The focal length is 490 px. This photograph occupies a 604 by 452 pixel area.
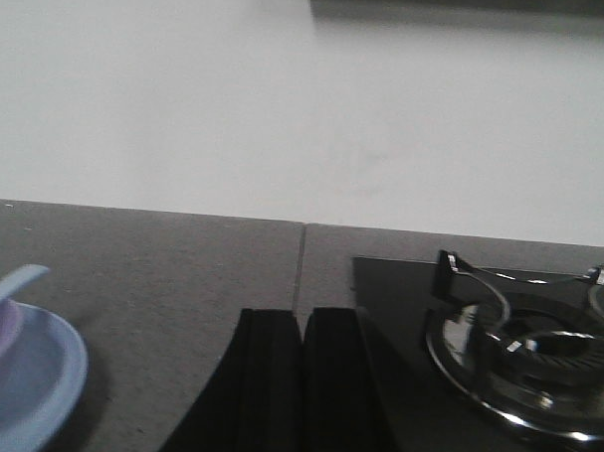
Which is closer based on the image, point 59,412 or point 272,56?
point 59,412

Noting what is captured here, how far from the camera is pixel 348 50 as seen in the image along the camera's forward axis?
60.7cm

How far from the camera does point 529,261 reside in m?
0.637

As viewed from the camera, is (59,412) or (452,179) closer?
(59,412)

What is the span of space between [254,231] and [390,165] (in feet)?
0.667

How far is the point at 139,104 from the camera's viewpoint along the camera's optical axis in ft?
2.083

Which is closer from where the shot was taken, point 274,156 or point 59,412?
point 59,412

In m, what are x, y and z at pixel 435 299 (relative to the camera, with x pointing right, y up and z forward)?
(0.140, -0.077, 0.520)

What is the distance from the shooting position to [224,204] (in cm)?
68.3

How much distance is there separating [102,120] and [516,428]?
0.576m

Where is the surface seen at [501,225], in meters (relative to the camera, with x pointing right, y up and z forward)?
(0.276, 0.002, 0.688)

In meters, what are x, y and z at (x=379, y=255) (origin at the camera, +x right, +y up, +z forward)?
(0.097, -0.037, 0.615)

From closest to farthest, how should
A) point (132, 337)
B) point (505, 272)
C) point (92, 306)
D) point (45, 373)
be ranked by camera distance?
1. point (45, 373)
2. point (132, 337)
3. point (92, 306)
4. point (505, 272)

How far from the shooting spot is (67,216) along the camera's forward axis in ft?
2.127

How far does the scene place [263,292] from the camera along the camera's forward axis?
1.672ft

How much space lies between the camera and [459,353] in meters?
0.418

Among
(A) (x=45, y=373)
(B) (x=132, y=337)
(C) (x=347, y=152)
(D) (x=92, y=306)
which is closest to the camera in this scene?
(A) (x=45, y=373)

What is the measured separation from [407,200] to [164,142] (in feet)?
1.106

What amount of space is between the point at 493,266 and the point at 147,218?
451 mm

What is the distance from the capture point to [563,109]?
24.62 inches

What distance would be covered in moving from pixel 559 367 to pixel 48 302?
440mm

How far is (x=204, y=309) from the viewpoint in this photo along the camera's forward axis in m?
0.472

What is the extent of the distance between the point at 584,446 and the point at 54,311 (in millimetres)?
438
